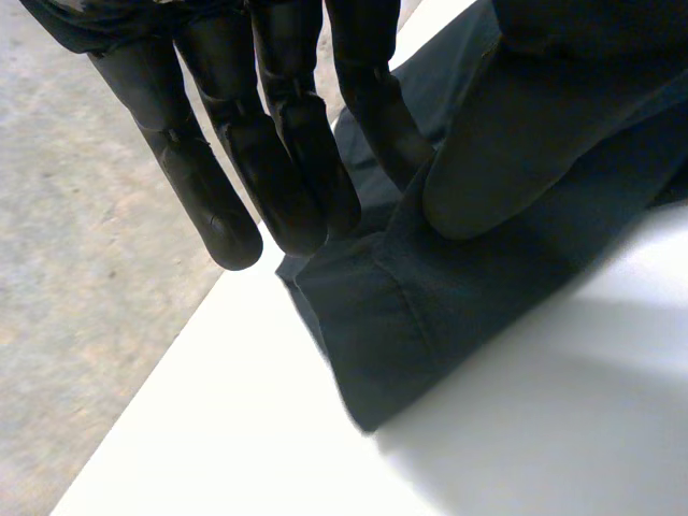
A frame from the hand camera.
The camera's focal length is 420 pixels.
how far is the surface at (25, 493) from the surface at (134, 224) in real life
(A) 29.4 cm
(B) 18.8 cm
A
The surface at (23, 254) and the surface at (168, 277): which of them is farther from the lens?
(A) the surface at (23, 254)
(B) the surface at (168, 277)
B
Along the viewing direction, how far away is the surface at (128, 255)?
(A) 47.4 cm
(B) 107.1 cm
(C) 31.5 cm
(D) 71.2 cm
A
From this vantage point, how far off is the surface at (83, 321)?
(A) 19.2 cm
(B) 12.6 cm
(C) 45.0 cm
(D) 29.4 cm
C
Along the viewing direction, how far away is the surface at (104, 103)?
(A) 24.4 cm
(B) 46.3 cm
B
